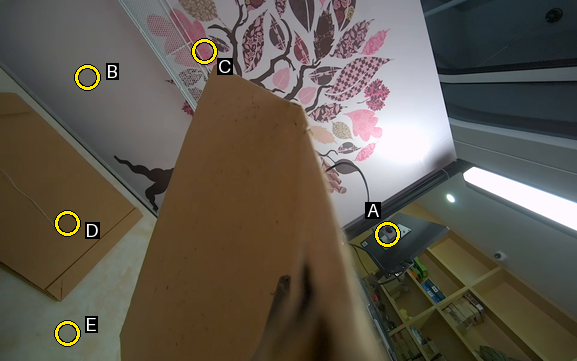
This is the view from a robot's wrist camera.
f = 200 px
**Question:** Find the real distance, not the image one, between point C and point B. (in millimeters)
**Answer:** about 287 mm

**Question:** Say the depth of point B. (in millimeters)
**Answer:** about 489 mm

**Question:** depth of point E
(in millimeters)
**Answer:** about 302 mm

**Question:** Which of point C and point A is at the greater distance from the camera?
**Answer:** point A

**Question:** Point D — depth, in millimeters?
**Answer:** about 372 mm

